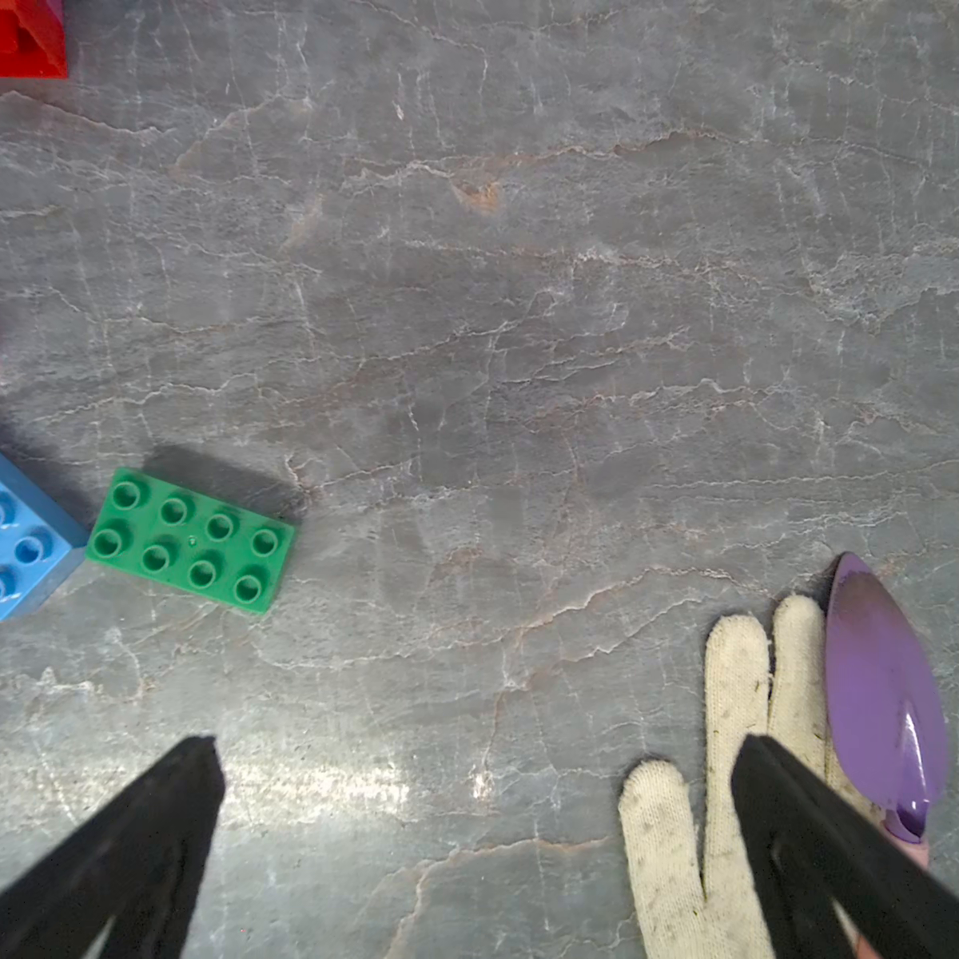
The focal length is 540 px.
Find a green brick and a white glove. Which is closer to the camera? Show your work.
Green brick: at (167, 534), depth ≈ 19.0 cm
White glove: at (700, 917), depth ≈ 23.5 cm
Depths: 19.0 < 23.5
Answer: green brick
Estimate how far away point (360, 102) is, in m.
0.23
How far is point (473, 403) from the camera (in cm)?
23.3
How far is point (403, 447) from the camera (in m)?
0.23
